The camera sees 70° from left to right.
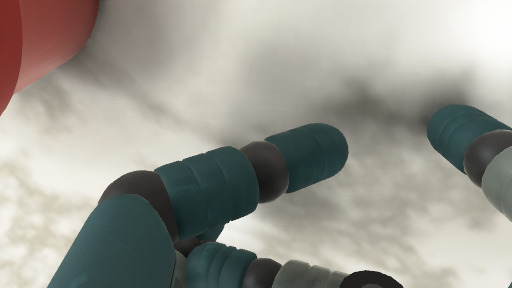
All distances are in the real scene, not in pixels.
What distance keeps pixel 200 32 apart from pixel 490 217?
0.386 feet

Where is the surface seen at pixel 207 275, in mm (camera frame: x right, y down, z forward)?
(-14, 39, 108)

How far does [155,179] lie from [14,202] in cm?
14.2

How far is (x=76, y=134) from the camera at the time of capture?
15.3 cm

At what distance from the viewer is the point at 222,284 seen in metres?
0.106

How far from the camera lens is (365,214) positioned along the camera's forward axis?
139 mm

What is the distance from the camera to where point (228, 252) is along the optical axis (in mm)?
112

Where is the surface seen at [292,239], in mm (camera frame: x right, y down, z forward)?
(15, 39, 152)

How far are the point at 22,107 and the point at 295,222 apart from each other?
122 mm

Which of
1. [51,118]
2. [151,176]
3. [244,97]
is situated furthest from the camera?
[51,118]

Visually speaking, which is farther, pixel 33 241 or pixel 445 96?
pixel 33 241

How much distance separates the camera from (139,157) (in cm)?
15.1

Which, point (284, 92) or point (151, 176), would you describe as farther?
point (284, 92)

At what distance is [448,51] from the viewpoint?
0.108 meters

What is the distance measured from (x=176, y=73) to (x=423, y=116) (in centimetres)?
8.4

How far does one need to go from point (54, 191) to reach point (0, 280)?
89 mm

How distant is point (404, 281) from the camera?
14.8 cm

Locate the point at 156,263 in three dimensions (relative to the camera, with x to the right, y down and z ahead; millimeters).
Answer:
(-17, 20, 62)

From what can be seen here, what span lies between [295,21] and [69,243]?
154 millimetres

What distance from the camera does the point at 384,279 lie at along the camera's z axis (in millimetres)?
97

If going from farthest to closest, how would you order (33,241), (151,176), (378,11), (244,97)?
1. (33,241)
2. (244,97)
3. (378,11)
4. (151,176)

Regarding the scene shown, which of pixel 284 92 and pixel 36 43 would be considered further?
pixel 284 92

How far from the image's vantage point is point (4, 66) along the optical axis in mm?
83
